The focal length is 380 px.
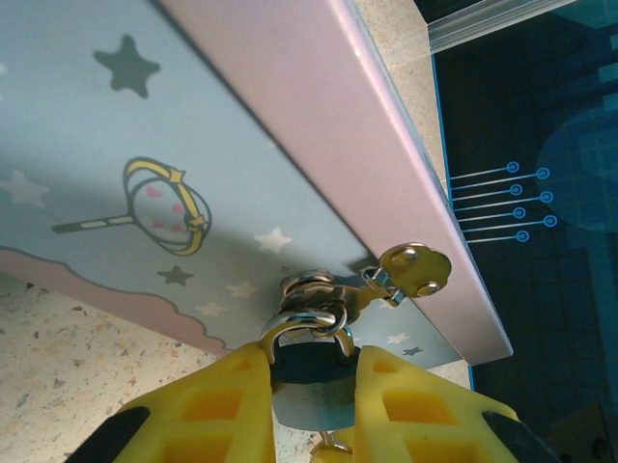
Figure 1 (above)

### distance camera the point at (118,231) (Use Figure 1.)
The point at (118,231) sits about 0.079 metres away.

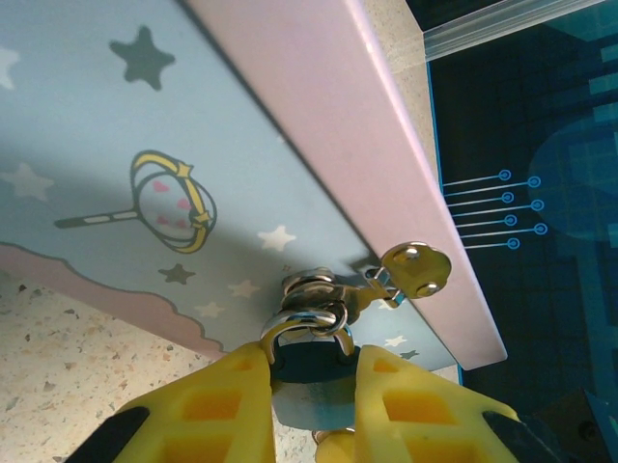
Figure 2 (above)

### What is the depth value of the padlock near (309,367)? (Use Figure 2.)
Roughly 0.085 metres.

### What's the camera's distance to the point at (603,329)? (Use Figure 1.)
The camera is 0.517 metres from the point at (603,329).

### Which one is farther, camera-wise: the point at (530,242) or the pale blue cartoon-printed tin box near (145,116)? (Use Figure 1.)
The point at (530,242) is farther.

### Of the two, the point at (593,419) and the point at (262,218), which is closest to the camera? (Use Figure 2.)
I'd say the point at (262,218).

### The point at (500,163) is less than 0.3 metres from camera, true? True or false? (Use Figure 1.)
false

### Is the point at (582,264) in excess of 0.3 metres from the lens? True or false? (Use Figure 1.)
true

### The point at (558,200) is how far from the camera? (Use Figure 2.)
Close to 0.559 metres.

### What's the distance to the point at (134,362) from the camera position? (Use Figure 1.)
I'd estimate 0.131 metres.

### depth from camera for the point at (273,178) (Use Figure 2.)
Close to 0.072 metres.

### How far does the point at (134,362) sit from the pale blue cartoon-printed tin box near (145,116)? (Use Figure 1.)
approx 0.103 metres

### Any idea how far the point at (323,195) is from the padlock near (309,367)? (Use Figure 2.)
About 0.039 metres.

